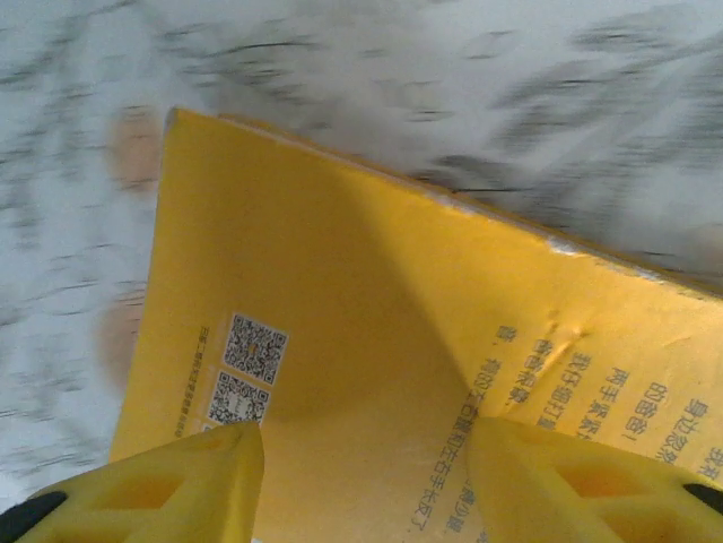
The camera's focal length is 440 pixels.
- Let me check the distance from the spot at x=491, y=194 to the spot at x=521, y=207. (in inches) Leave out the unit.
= 0.3
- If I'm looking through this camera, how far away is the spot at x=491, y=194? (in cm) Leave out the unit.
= 9.3
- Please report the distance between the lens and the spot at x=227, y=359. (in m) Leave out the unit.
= 0.094
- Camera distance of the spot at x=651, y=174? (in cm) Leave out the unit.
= 8.6
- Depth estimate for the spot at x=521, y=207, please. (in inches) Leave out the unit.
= 3.6
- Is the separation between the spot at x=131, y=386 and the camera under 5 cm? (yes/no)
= no
